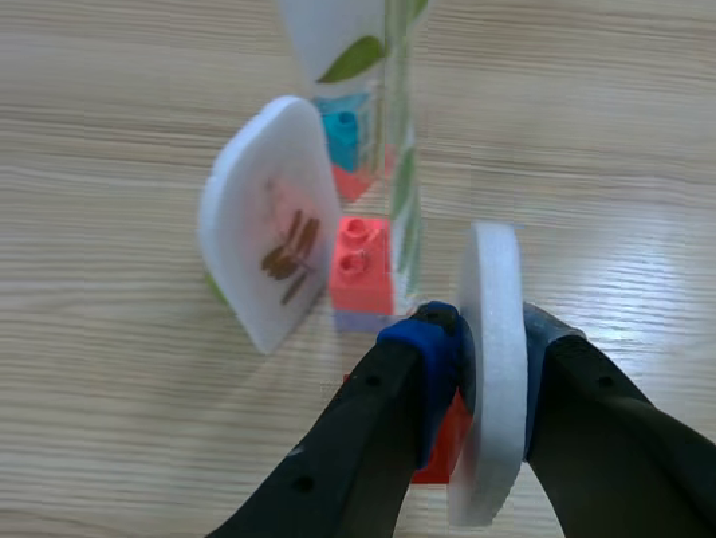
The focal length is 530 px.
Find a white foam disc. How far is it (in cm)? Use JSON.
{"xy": [488, 293], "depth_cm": 12.3}
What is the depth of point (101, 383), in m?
0.211
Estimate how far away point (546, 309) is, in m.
0.239
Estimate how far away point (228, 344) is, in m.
0.222
